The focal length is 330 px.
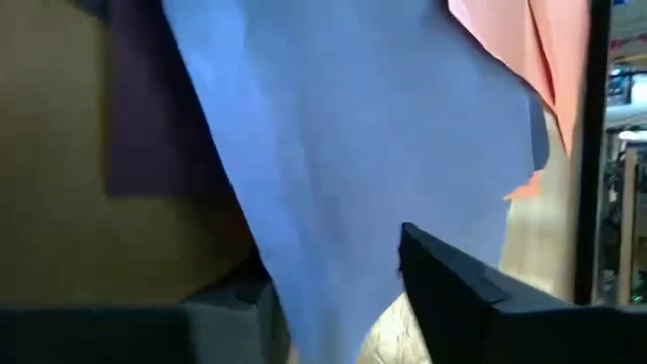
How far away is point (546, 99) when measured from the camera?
0.908 ft

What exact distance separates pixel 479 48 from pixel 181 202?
17.3 cm

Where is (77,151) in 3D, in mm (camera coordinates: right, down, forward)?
(-47, -6, 63)

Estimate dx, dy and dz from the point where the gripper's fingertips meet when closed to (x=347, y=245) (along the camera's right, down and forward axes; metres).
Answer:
(-0.003, 0.002, 0.002)

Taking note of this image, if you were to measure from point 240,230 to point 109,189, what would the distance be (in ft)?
0.102

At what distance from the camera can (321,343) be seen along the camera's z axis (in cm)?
10.5

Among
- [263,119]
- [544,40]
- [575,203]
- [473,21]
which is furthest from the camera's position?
[575,203]

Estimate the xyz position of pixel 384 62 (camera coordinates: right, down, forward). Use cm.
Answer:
(2.2, -4.4, 11.9)

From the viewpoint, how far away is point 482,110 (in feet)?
0.602

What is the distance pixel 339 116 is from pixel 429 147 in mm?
57

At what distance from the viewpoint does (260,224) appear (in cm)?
8.6

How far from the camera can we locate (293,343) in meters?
0.097

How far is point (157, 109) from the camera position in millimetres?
70

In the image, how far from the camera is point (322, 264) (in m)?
0.103

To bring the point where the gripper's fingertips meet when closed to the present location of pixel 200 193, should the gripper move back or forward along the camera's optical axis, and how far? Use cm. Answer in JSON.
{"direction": "back", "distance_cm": 3.2}

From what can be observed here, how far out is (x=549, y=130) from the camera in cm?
29.6

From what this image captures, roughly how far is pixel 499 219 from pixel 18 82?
0.775 ft

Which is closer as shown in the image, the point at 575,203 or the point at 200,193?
the point at 200,193

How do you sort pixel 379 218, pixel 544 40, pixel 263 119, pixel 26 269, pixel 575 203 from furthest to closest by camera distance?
1. pixel 575 203
2. pixel 544 40
3. pixel 379 218
4. pixel 263 119
5. pixel 26 269

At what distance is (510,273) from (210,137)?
0.810ft

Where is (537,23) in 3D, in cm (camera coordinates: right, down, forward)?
(16.5, -12.3, 25.0)

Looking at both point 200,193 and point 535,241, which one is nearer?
point 200,193

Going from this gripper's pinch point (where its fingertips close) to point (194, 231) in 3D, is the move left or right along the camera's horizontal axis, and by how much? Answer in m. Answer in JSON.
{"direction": "left", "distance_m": 0.041}

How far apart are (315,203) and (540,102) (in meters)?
0.253

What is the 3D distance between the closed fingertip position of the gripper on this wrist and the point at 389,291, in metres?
0.036

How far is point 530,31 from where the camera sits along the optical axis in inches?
9.52
